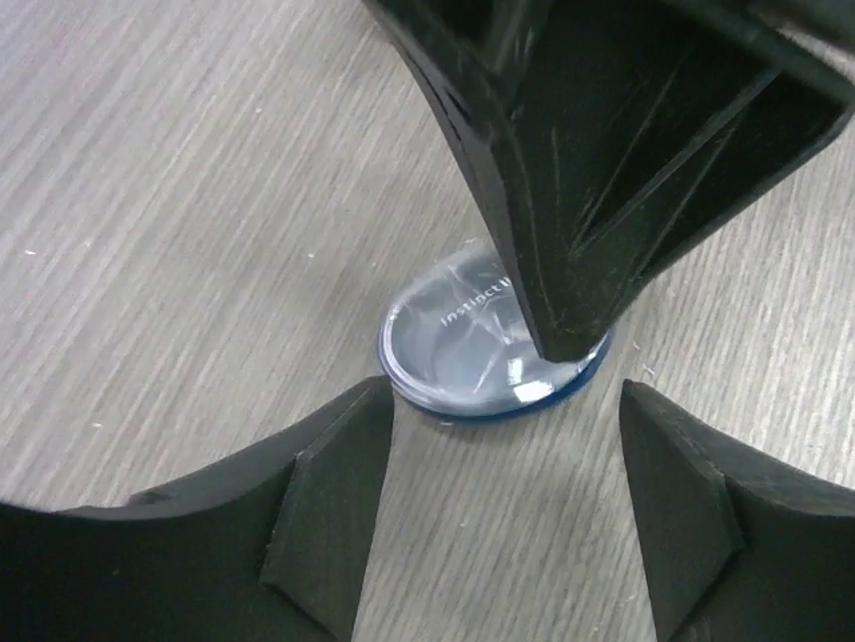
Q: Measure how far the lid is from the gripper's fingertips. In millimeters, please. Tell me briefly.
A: About 39 mm from the lid.
